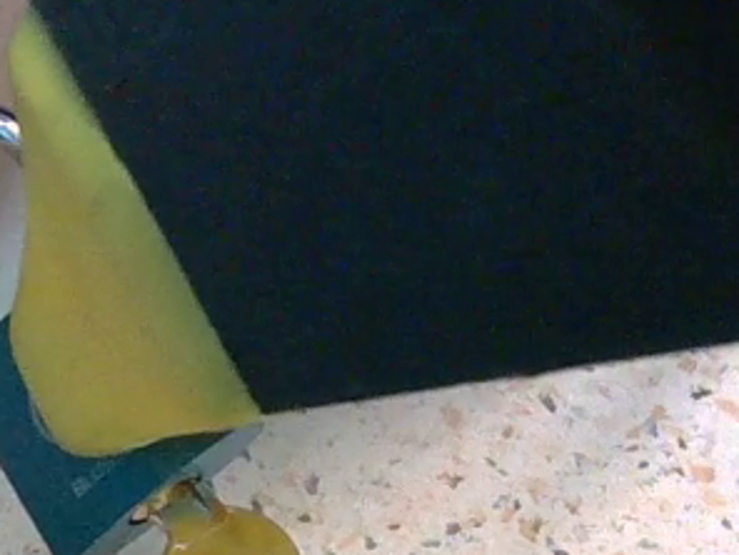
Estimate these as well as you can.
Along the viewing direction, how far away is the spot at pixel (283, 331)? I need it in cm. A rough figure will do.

The camera's distance to the spot at pixel (283, 331) comes out to 6 cm.

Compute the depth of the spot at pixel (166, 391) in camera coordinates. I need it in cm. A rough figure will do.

The range from the camera to the spot at pixel (166, 391) is 7 cm.

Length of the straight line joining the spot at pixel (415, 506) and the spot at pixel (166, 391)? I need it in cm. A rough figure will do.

Measured in 3D, the distance from the spot at pixel (415, 506) to the spot at pixel (166, 391) is 7 cm.

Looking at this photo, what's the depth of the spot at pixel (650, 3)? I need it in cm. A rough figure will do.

The z-distance from the camera to the spot at pixel (650, 3) is 4 cm.

